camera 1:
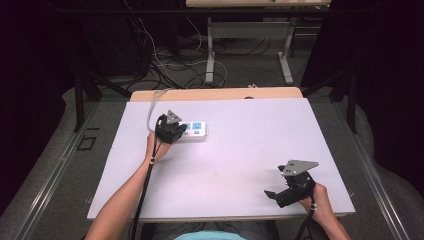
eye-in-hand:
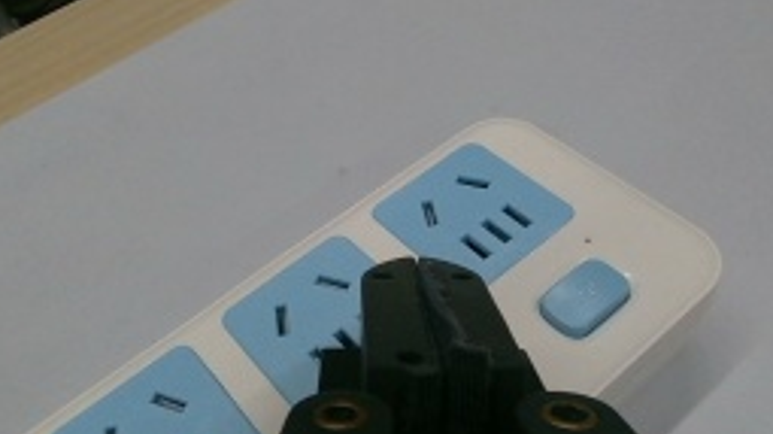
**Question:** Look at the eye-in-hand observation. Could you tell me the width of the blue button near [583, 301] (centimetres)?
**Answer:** 1.2 cm.

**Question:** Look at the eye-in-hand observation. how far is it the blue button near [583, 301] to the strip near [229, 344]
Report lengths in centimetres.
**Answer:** 7.3 cm.

